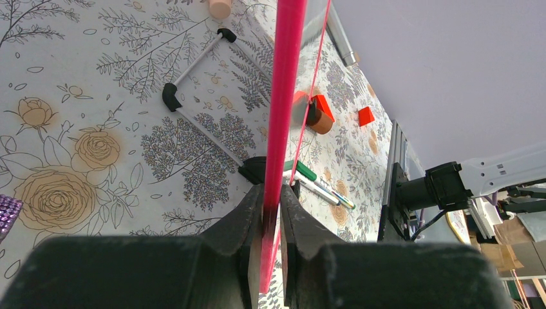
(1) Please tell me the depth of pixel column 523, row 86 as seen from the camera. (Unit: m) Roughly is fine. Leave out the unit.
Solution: 0.67
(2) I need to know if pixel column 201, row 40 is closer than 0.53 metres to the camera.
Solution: yes
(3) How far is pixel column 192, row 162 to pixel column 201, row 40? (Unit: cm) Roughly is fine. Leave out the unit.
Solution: 15
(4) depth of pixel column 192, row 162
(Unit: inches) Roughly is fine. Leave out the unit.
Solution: 10
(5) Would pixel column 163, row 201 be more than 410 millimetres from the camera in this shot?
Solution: no
